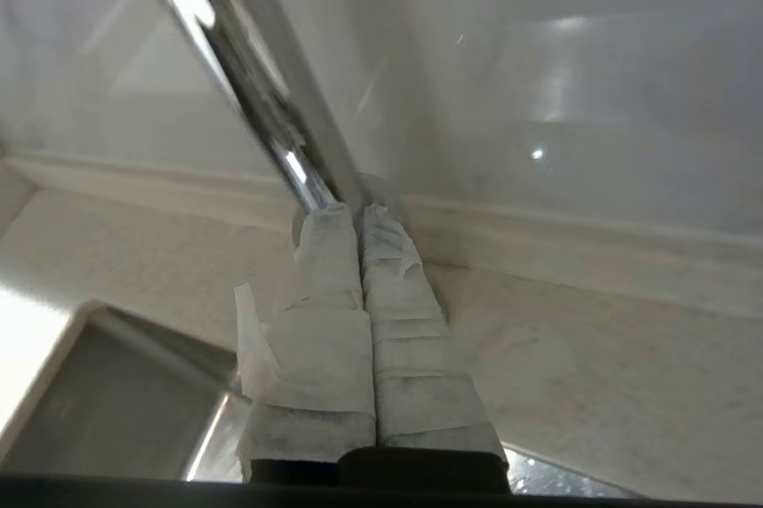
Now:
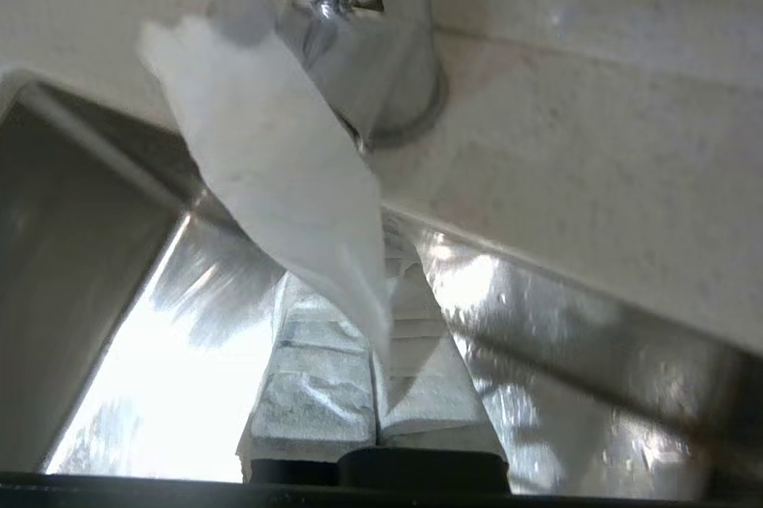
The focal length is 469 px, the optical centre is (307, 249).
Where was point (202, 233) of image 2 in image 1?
[240, 412]
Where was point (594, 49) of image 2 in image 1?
[555, 277]
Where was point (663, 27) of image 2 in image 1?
[601, 264]
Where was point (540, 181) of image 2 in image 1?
[533, 387]
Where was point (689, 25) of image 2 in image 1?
[619, 263]
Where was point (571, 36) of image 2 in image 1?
[534, 268]
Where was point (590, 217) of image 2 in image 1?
[579, 418]
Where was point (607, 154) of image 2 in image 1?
[583, 362]
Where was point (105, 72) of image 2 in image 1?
[165, 300]
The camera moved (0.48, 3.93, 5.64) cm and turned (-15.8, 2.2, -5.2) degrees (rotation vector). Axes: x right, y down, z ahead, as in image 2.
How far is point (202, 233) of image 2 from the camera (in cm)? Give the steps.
Match in image 1: (240, 412)
Lens distortion: small
Without the rotation = (240, 412) rotated by (15.8, -2.2, 5.2) degrees = (217, 270)
Shift in y = 270 - 233 = 37 px
Pixels from centre = 270 - 249 = 21 px
Depth = (focal length * move down - pixels from centre * move ahead) / shift = (469 * 3.93 - 21 * 5.64) / 37 = (1843.17 - 118.44) / 37 = 1724.73 / 37 = 46.6 cm
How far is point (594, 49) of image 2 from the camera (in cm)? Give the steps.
Match in image 1: (555, 277)
Lens distortion: small
Without the rotation = (555, 277) rotated by (15.8, -2.2, 5.2) degrees = (538, 169)
Shift in y = 169 - 49 = 120 px
Pixels from centre = 169 - 249 = -80 px
Depth = (focal length * move down - pixels from centre * move ahead) / shift = (469 * 3.93 - (-80) * 5.64) / 120 = (1843.17 - (-451.2)) / 120 = 2294.37 / 120 = 19.1 cm
